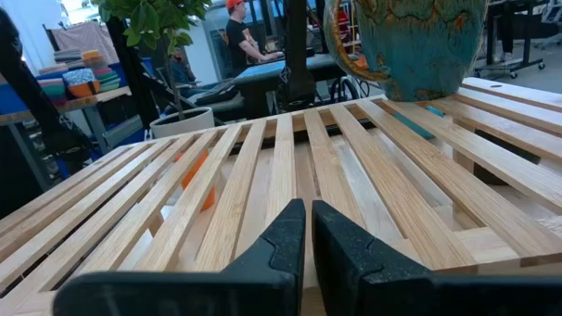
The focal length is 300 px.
Between the spot at [504, 111] and the spot at [196, 123], the one lying at greater depth is the spot at [196, 123].
Looking through the camera, the spot at [386, 293] is about 0.046 m away.
Seen from the camera, the spot at [399, 75] lies at a depth of 0.279 m.
From the viewpoint of this photo, the spot at [227, 95] is 1.009 m away.
